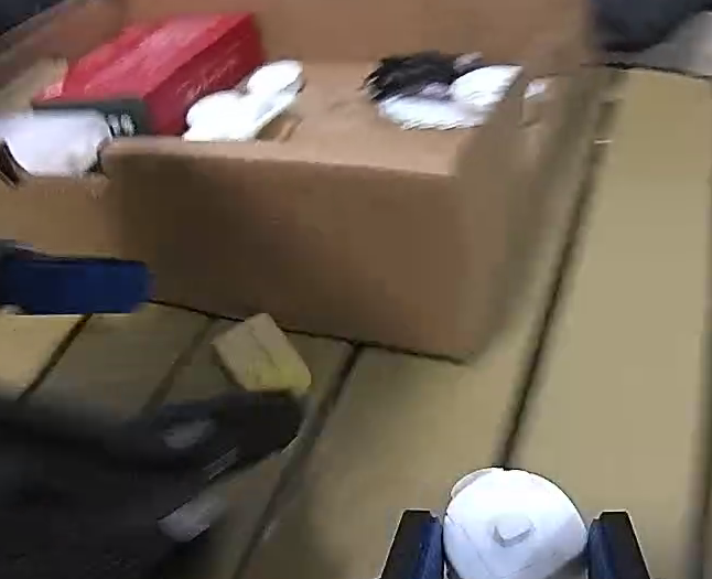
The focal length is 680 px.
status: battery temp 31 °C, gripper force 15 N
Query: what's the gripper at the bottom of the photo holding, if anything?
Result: it's holding a round white object between its jaws.
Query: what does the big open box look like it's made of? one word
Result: cardboard
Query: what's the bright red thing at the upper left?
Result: a red box
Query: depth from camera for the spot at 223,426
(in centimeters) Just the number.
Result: 15.7
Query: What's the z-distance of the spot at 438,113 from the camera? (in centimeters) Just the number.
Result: 31.6
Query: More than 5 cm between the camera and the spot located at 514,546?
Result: Yes.
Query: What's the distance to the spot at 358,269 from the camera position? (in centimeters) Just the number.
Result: 19.4
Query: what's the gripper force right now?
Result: 15 N
